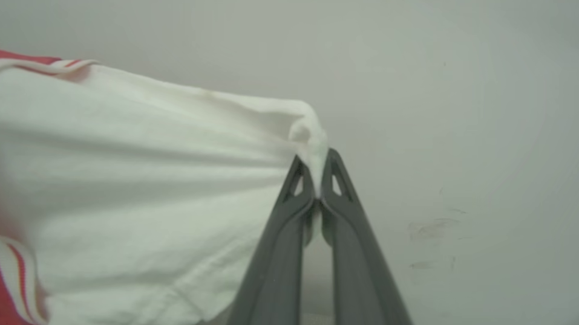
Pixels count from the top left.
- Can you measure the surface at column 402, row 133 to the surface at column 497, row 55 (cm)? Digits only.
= 15.8
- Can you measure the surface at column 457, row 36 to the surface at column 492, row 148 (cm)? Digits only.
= 18.6
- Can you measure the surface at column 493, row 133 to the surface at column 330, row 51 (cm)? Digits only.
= 27.1
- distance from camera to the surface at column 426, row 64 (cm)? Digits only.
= 36.2
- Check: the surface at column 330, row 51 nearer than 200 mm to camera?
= no
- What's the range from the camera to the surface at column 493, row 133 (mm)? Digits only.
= 403
